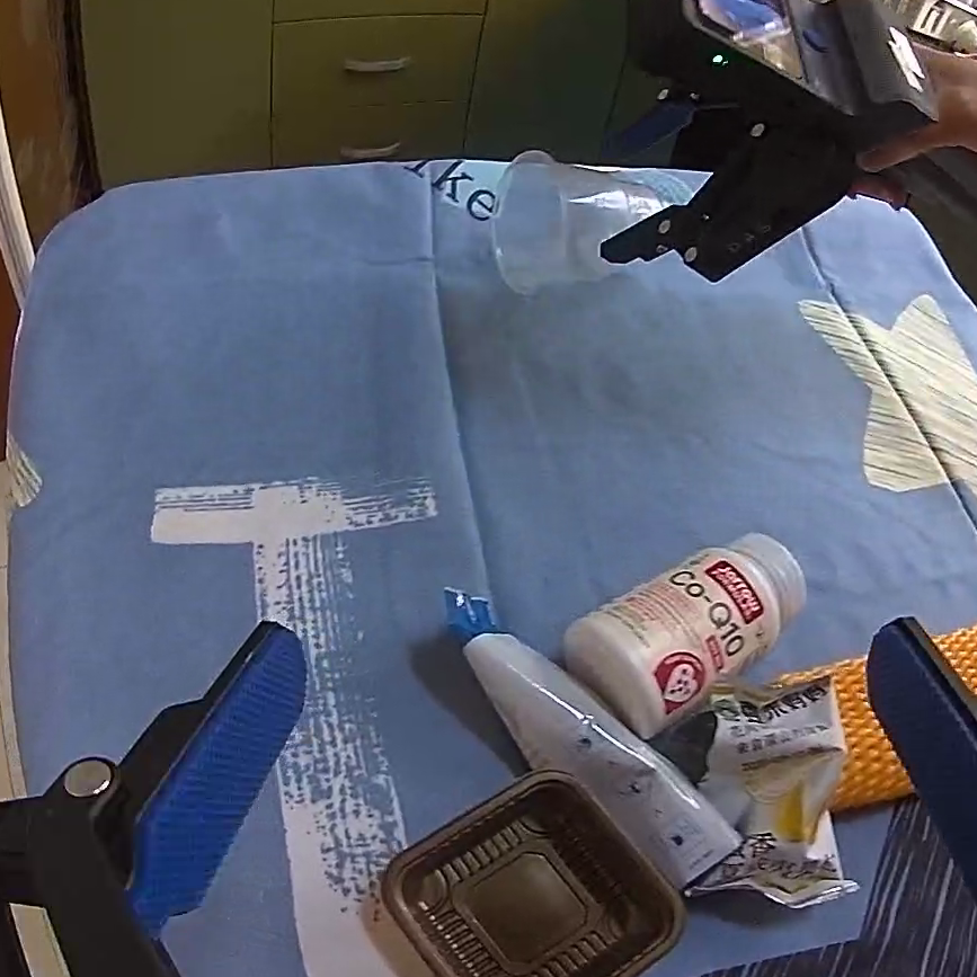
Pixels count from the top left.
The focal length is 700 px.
Q: So that the arms' paths don't cross, which object should the right-hand arm in the image handle, the squeezed tube or the crumpled snack wrapper?
A: the crumpled snack wrapper
Q: Does a tool sliding straight from the squeezed tube to the crumpled snack wrapper move toward the image's right edge?
A: yes
Q: Is the white pill bottle near [686, 623] closer to the right or left edge of the photo?
A: right
